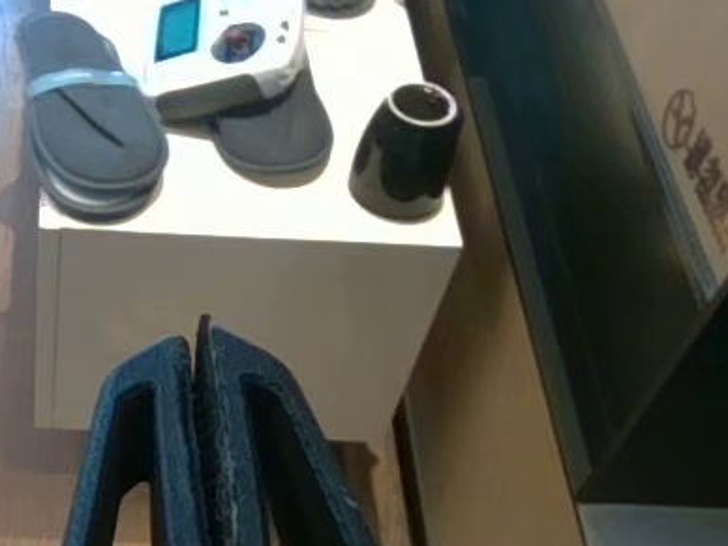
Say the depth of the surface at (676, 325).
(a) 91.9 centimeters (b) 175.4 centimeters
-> (a)
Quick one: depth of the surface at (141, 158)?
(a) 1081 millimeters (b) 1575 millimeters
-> (a)
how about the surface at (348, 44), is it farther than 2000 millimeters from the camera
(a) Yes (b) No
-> (b)
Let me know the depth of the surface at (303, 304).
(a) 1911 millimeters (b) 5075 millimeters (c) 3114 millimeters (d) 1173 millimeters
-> (d)
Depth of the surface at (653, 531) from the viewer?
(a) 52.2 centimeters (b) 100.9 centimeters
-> (b)
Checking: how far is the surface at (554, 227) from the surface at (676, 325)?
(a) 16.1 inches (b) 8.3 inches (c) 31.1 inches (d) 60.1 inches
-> (b)
